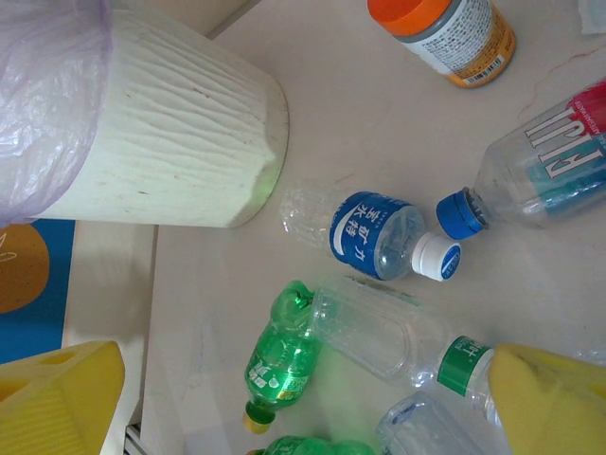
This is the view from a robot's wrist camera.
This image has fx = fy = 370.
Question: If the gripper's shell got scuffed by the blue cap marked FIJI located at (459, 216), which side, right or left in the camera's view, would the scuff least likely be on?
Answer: Left.

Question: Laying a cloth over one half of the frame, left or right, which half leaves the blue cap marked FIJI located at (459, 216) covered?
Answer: Right.

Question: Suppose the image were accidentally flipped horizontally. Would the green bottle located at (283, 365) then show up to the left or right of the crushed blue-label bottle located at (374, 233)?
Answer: Right.

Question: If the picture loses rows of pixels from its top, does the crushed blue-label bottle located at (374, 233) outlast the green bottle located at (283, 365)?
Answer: No.

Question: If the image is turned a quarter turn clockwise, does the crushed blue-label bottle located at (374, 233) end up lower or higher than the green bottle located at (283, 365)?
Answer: Lower.

